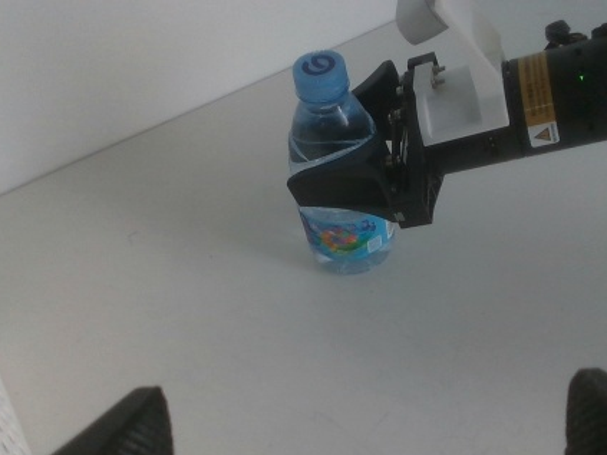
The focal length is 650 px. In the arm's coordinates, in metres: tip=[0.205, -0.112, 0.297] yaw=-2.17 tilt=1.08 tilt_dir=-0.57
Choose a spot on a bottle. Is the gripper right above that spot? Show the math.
Bottle: at (347, 240)
Where the gripper would land: below the image
Error right in the image: about -0.020 m
Error up in the image: about 0.236 m
Image right, in the arm's axes = (cos(yaw), sin(yaw)) = (cos(-2.17), sin(-2.17)) = (-0.564, -0.826)
Image up, in the arm's axes = (-sin(yaw), cos(yaw)) = (0.826, -0.564)
Move = error right * image right + error up * image up = -0.020 * (-0.564, -0.826) + 0.236 * (0.826, -0.564) = (0.206, -0.117) m
Target = tip + move = (0.205, -0.112) + (0.206, -0.117) = (0.411, -0.229) m
Distance to move = sqrt(0.206^2 + (-0.117)^2) = 0.237 m
Lined up (within 0.02 m)? 0.237 >= 0.02, so no
